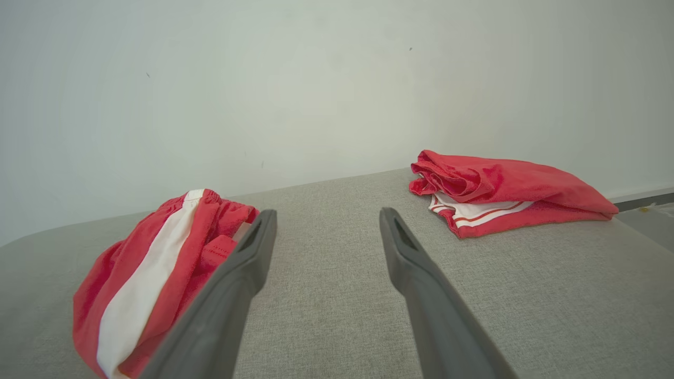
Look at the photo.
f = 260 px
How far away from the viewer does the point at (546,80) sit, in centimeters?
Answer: Approximately 58 centimeters.
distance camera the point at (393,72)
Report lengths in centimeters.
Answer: Somewhere near 56 centimeters.
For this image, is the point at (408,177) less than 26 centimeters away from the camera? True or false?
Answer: False.
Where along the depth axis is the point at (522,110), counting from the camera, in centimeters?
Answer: Estimated at 61 centimeters.
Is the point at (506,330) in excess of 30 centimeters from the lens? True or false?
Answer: False.
